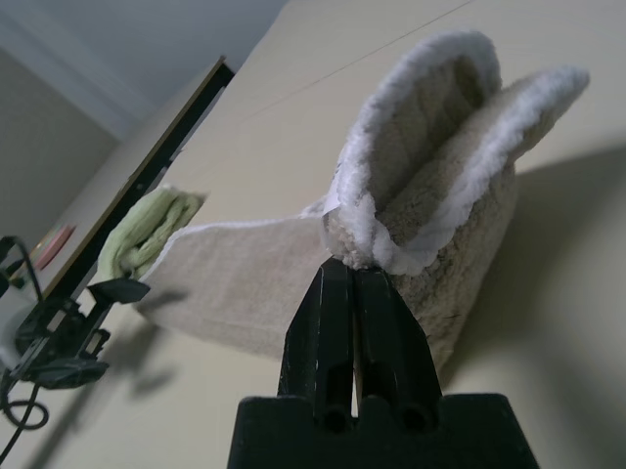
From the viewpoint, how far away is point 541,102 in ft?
0.40

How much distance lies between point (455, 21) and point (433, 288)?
0.34 metres

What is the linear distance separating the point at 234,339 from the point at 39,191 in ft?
7.03

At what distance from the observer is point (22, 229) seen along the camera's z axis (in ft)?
6.18

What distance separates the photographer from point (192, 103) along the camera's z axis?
139.7 centimetres

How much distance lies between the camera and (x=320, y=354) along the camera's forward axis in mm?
80

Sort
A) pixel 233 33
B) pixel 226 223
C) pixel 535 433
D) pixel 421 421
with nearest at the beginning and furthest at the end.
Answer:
pixel 421 421
pixel 535 433
pixel 226 223
pixel 233 33

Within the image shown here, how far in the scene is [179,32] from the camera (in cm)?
153.4

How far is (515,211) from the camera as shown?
19.5 centimetres

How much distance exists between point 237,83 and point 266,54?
0.330 feet

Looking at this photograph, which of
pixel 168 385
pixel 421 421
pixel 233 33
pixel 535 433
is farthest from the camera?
pixel 233 33

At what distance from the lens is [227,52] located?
4.992 ft

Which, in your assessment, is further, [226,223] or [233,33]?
[233,33]

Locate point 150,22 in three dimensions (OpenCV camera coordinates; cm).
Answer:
(-65.3, -87.8, 155.4)

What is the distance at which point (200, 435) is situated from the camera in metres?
0.25

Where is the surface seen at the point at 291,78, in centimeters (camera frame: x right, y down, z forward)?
(-2.8, -26.1, 63.2)

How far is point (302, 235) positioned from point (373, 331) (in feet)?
0.71

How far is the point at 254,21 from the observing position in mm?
1359

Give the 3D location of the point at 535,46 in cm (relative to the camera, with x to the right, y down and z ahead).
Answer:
(15.9, -13.3, 26.5)

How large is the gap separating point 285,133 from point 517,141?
39.5 cm

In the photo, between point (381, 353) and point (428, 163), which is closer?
point (381, 353)

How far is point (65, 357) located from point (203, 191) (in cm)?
30.3

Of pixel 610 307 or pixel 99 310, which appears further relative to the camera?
pixel 99 310
